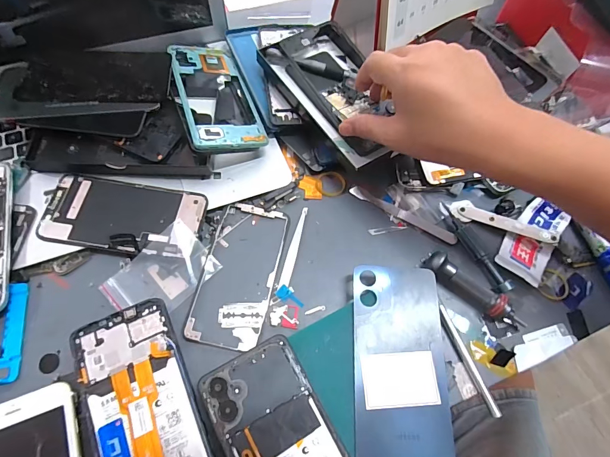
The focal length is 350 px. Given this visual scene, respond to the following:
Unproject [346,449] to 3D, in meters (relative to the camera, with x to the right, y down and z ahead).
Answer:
(0.031, 0.164, 0.257)

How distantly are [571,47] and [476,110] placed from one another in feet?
0.970

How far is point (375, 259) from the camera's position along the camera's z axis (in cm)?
34.6

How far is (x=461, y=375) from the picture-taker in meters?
0.302

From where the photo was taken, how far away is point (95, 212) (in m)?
0.337

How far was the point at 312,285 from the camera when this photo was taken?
13.07 inches

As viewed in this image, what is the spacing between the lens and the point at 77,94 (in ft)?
1.181

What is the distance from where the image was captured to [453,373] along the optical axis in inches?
11.84

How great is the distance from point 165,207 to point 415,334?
10.22 inches

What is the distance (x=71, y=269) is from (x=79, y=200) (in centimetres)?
6.8

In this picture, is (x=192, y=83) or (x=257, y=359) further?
(x=192, y=83)

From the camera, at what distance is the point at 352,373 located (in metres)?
0.282

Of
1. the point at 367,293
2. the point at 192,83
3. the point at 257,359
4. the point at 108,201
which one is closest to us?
the point at 257,359

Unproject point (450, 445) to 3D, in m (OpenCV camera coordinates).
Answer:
(0.109, 0.163, 0.260)

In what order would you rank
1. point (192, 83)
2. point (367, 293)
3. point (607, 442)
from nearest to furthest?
point (367, 293), point (192, 83), point (607, 442)

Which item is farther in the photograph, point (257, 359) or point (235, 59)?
point (235, 59)

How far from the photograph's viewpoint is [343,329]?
0.975ft

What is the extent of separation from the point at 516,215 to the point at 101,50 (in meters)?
0.484

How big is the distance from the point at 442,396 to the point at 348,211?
188mm

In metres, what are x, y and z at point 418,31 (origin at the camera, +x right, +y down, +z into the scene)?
(0.140, -0.242, 0.433)

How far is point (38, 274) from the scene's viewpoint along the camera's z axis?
0.317m

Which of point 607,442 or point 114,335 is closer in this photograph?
point 114,335

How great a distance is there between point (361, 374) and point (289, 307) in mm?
85
